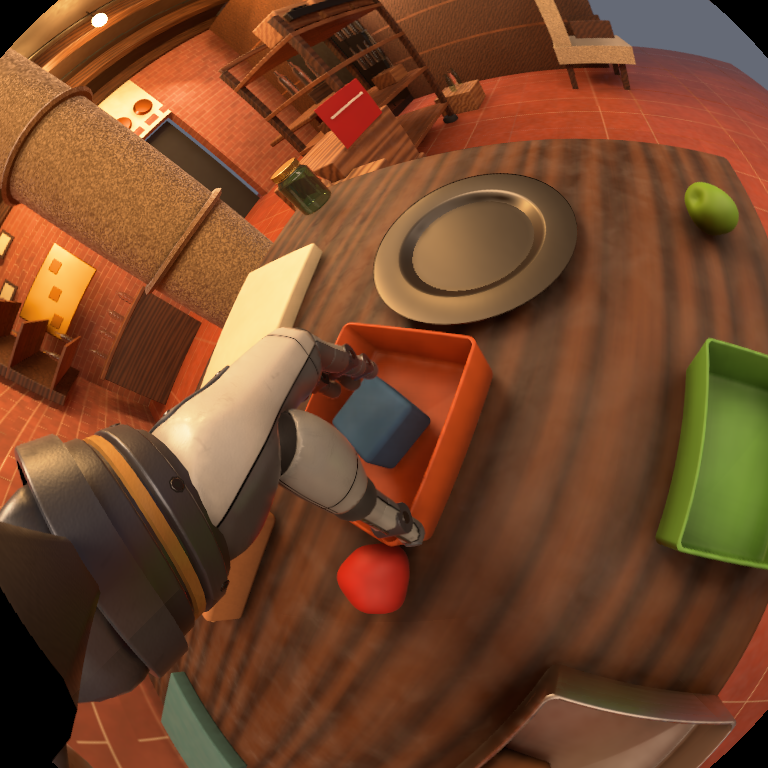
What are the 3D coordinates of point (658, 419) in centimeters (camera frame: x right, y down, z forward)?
(20.9, 2.7, 16.3)

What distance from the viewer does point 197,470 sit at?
6.3 centimetres

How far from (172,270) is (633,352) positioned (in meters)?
1.17

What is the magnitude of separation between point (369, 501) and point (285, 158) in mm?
6064

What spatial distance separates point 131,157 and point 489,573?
127.7 centimetres

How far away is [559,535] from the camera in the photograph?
178mm

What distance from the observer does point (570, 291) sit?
24.0 cm

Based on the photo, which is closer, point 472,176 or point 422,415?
point 422,415

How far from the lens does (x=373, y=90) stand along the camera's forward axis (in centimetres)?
181.9

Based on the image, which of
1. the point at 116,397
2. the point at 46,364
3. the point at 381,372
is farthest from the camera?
the point at 116,397

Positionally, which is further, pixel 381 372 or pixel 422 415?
pixel 381 372

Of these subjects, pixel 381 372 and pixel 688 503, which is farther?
pixel 381 372

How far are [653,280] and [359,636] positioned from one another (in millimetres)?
438

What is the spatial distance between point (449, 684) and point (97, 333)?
15.640 ft

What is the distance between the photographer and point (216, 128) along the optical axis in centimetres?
308.6

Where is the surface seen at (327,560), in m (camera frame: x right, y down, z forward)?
(-0.058, 0.181, 0.272)

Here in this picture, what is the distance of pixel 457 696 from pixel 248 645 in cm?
29.1

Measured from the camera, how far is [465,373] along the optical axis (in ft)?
0.68

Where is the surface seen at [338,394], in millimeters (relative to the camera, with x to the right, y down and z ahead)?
(-35, 8, 231)

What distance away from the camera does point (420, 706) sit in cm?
15.9

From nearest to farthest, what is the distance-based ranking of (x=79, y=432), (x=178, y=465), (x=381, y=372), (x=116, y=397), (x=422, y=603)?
(x=178, y=465)
(x=422, y=603)
(x=381, y=372)
(x=79, y=432)
(x=116, y=397)

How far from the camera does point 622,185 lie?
234mm

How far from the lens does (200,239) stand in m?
0.81
